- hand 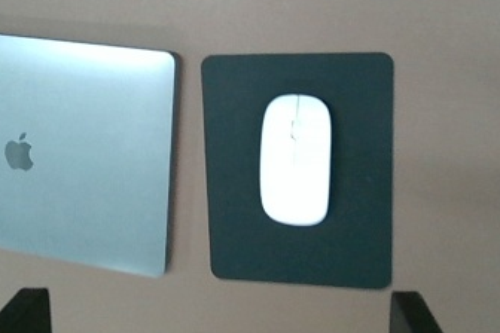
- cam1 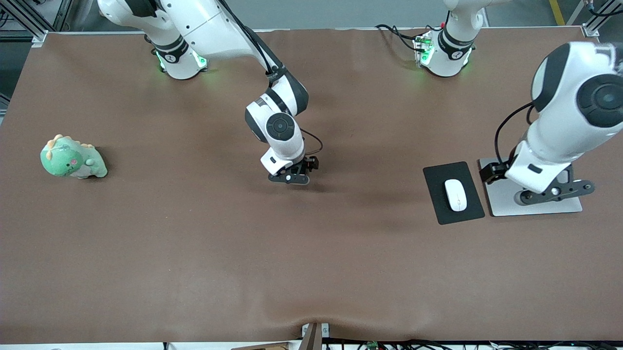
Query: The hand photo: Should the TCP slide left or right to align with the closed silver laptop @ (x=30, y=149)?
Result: Left
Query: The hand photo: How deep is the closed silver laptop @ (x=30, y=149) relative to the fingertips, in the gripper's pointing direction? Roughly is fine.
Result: 38 centimeters
